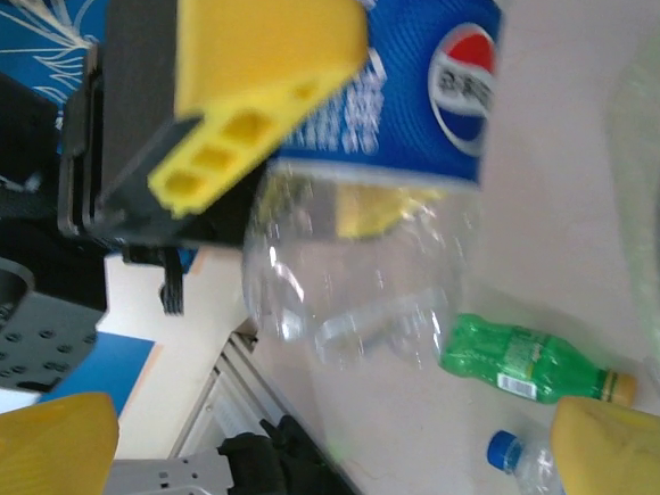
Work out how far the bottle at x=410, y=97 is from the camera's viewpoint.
9.1 cm.
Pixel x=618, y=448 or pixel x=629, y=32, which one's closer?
Pixel x=618, y=448.
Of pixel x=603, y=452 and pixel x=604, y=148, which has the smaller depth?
Pixel x=603, y=452.
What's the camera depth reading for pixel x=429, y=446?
46.7 cm.
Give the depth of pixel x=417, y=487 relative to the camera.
46.2 cm.
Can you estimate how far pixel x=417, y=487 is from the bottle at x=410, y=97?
47.3 cm.
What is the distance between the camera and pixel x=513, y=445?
37.7 cm.
